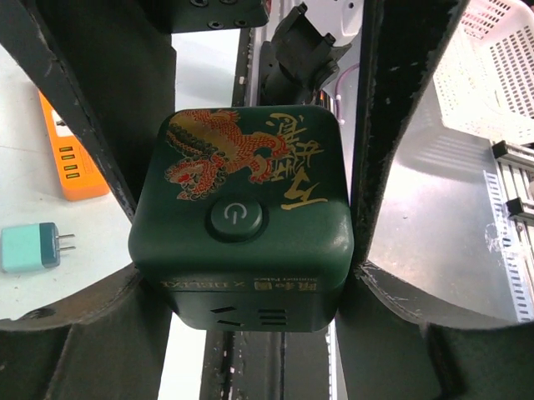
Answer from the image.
Of the right or left border of the picture, which does the orange power strip sit away from?
Options: left | right
=> right
If the green cube adapter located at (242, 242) were picked up and set down right beside the orange power strip, would it have moved mostly away from the camera or toward the camera?
Options: toward the camera | away from the camera
=> away from the camera
Should a gripper that must stay clear of the green cube adapter avoid moving left from the orange power strip, as seen by the camera?
Options: yes | no
=> no
